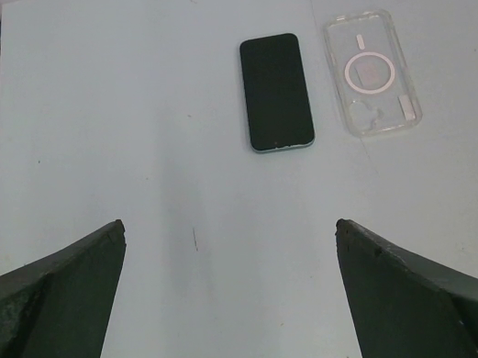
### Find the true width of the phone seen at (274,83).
6.9 centimetres

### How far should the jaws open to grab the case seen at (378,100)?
8.0 centimetres

